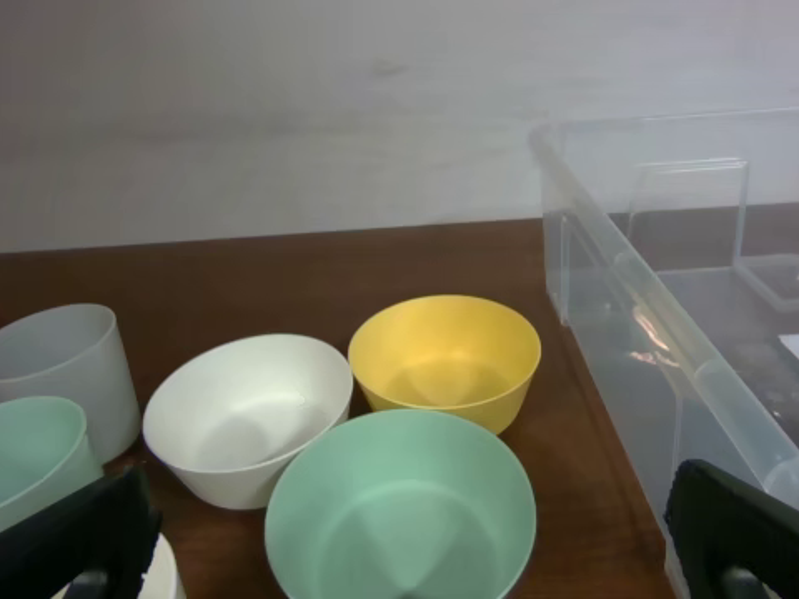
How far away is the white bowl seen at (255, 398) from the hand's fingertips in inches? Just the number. 11.6
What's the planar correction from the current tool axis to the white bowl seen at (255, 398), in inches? left by 4.3; down by 5.8
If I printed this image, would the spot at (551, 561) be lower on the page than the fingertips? yes
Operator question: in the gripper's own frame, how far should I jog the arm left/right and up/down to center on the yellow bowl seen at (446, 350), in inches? right by 0.8; down by 5.3
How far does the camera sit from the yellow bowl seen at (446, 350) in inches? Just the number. 15.7
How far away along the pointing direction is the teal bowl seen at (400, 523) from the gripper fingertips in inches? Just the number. 5.1
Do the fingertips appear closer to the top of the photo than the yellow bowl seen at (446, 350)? no
